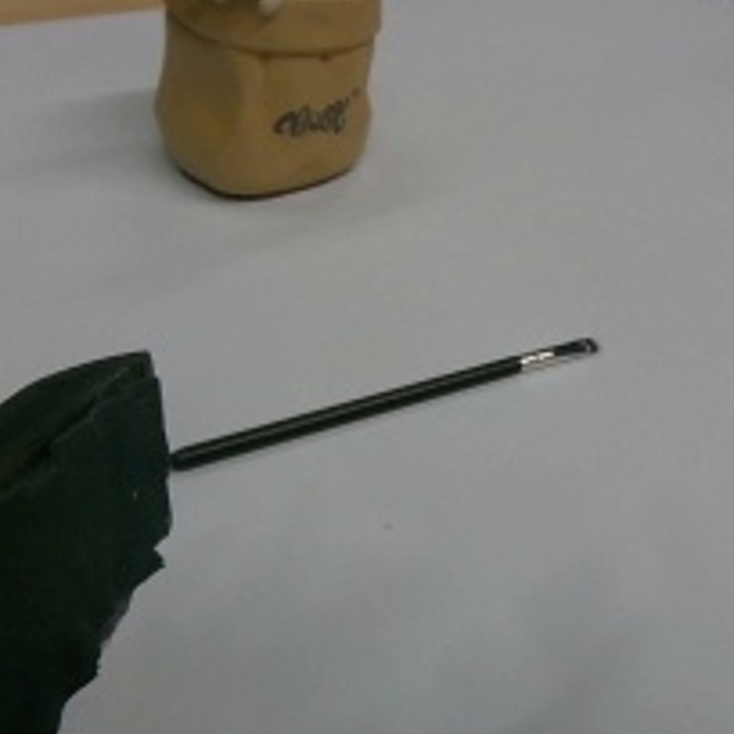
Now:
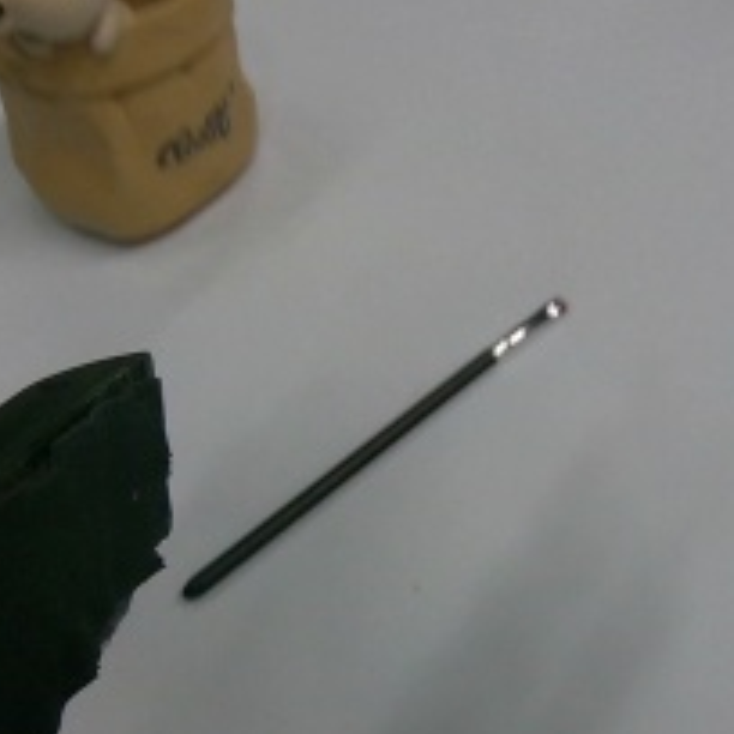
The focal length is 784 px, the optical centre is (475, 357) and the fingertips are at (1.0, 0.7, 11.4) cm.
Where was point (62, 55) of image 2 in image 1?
[233, 5]
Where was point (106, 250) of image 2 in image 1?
[203, 195]
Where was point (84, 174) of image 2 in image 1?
[209, 115]
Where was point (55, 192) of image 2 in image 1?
[177, 129]
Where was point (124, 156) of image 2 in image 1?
[249, 109]
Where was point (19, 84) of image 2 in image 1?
[188, 26]
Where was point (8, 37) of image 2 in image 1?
out of view
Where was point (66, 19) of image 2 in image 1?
out of view
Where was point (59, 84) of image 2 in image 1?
[221, 31]
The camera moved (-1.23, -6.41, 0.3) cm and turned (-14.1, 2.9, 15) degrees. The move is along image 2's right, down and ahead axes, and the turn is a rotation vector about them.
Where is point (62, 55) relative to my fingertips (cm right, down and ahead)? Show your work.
In image 1: (233, 5)
Lens distortion: small
Without the rotation = (233, 5) rotated by (14.1, -2.9, -15) degrees = (23, -171)
Disparity in y = -171 - 55 = -226 px
Pixels from centre = -171 - 357 = -528 px
Depth = (focal length · move down - pixels from centre · move ahead) / disparity = (784 · (-6.41) - (-528) · 0.3) / (-226) = (-5025.44 - (-158.4)) / (-226) = -4867.04 / (-226) = 21.5 cm
Right of the camera = (x - centre x) · depth / focal length = (62 - 475) · 21.5 / 784 = -11.3 cm
Down from the camera = (y - centre y) · depth / focal length = (55 - 357) · 21.5 / 784 = -8.3 cm
From the fingertips = (right, down, depth) - fingertips = (-11.3, -8.3, 21.5) - (1.0, 0.7, 11.4) = (-12.3, -9.0, 10.1) cm
Between the fingers? no
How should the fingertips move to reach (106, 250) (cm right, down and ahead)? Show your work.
In image 1: (203, 195)
Lens distortion: small
Without the rotation = (203, 195) rotated by (14.1, -2.9, -15) degrees = (73, 67)
Disparity in y = 67 - 250 = -183 px
Pixels from centre = 67 - 357 = -290 px
Depth = (focal length · move down - pixels from centre · move ahead) / disparity = (784 · (-6.41) - (-290) · 0.3) / (-183) = (-5025.44 - (-87)) / (-183) = -4938.44 / (-183) = 27.0 cm
Right of the camera = (x - centre x) · depth / focal length = (106 - 475) · 27.0 / 784 = -12.7 cm
Down from the camera = (y - centre y) · depth / focal length = (250 - 357) · 27.0 / 784 = -3.7 cm
From the fingertips = (right, down, depth) - fingertips = (-12.7, -3.7, 27.0) - (1.0, 0.7, 11.4) = (-13.7, -4.4, 15.6) cm
Between the fingers? no
